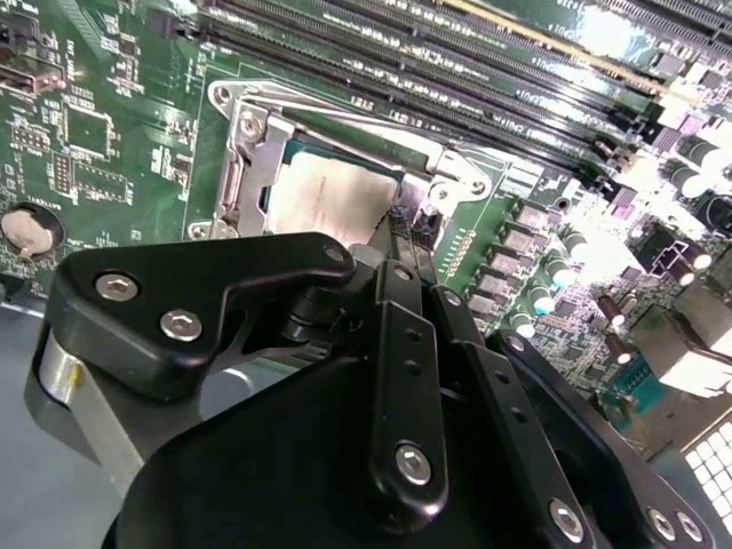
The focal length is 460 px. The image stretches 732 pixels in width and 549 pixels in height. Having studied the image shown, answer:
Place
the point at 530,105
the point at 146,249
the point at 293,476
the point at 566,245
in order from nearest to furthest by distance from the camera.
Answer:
the point at 293,476 < the point at 146,249 < the point at 530,105 < the point at 566,245

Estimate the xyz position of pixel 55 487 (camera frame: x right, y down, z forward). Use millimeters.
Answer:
(-104, 73, 151)

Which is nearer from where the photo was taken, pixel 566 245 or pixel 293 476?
pixel 293 476

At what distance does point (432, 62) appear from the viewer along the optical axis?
140mm

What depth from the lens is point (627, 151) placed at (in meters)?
0.140

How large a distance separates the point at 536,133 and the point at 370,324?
96mm

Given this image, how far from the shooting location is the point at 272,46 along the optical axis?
0.140 metres

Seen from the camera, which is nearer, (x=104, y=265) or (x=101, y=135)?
(x=104, y=265)

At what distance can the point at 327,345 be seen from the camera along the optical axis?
112 mm

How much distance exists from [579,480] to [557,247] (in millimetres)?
102

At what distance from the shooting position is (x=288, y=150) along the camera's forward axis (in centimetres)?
15.5

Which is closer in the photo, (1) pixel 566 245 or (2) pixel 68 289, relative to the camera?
(2) pixel 68 289

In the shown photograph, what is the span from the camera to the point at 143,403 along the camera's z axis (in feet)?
0.227

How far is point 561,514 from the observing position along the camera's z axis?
2.53 inches

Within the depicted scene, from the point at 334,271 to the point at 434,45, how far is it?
0.265 ft

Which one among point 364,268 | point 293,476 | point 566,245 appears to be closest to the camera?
point 293,476

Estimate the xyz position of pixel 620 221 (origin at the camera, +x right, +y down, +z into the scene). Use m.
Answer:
(0.095, -0.019, 0.167)

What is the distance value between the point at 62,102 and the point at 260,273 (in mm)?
122

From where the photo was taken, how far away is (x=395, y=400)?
72 millimetres

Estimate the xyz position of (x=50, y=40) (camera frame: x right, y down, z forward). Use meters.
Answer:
(-0.102, -0.076, 0.147)

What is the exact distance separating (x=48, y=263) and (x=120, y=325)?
165 millimetres

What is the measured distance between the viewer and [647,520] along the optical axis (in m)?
0.076

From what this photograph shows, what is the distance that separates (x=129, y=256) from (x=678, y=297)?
0.646ft
